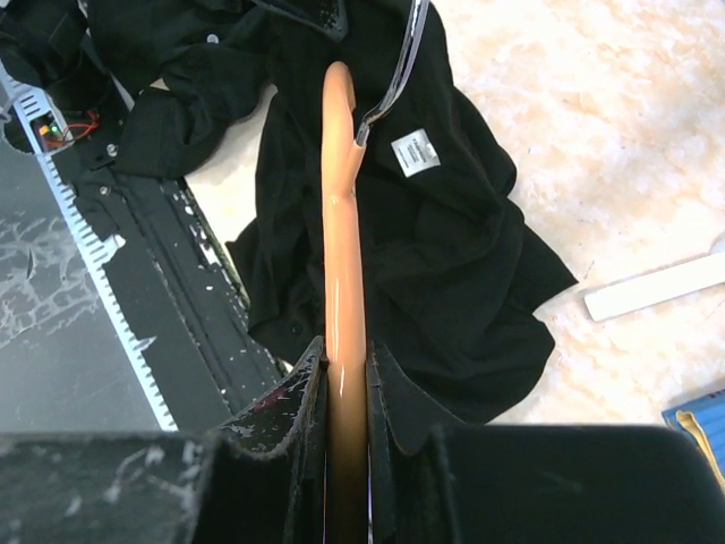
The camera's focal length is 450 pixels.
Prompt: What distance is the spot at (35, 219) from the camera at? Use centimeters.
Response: That's 49.2cm.

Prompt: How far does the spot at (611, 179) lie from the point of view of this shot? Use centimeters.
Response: It's roughly 50.4cm from the lens.

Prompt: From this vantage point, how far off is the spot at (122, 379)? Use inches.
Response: Roughly 17.6in from the viewpoint.

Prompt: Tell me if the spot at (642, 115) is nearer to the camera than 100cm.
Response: Yes.

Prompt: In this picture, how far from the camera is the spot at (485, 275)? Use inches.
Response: Its depth is about 17.0in.

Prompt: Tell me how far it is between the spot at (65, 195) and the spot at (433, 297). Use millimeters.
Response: 427mm or so.

